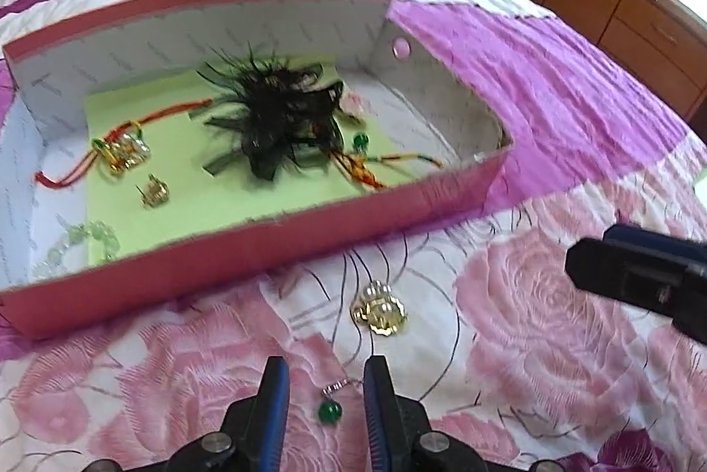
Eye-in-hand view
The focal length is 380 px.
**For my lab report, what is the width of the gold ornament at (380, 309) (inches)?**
1.0 in wide.

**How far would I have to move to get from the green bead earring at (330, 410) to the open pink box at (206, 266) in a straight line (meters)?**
Around 0.076 m, point to point.

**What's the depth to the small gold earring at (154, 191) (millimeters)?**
189 mm or so.

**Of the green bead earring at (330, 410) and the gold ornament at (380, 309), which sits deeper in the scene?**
That's the gold ornament.

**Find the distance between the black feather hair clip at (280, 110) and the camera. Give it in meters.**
I'd estimate 0.192 m.

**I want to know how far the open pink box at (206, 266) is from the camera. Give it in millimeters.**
The open pink box at (206, 266) sits about 148 mm away.

